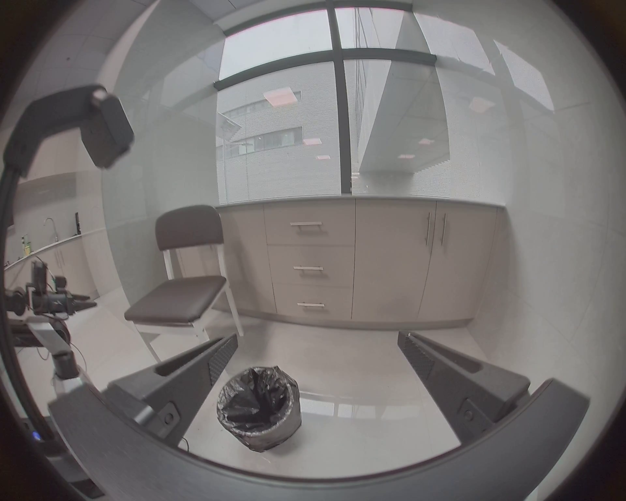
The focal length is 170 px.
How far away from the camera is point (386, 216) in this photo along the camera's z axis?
2.326ft

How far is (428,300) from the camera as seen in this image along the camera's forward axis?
0.777 meters

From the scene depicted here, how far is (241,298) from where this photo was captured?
40.66 inches

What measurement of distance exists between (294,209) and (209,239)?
44.6cm

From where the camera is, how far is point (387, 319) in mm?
862

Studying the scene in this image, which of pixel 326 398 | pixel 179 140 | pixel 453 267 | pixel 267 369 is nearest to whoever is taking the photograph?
pixel 267 369

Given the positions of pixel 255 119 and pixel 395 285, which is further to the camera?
pixel 255 119

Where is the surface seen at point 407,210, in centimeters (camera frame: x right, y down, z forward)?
(41.6, -17.6, 68.0)

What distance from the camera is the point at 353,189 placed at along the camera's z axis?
1.127 metres

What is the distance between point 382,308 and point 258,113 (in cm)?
175.6

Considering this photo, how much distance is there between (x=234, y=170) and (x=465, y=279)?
1.950 meters

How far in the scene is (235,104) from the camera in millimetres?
1174

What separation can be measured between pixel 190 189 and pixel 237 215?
0.706 meters

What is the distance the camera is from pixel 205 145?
47.45 inches

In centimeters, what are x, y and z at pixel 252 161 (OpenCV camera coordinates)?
(-54.3, -79.0, 134.4)

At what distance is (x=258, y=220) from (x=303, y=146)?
793mm

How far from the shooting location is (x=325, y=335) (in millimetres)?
960

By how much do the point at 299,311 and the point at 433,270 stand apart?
763mm

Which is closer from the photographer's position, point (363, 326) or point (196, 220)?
point (196, 220)

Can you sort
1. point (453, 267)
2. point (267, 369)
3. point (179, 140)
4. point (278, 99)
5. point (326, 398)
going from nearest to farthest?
point (267, 369) → point (326, 398) → point (453, 267) → point (179, 140) → point (278, 99)

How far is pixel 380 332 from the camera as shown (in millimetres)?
941

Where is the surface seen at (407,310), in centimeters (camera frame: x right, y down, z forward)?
(51.4, 32.9, 82.0)

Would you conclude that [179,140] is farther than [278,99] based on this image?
No
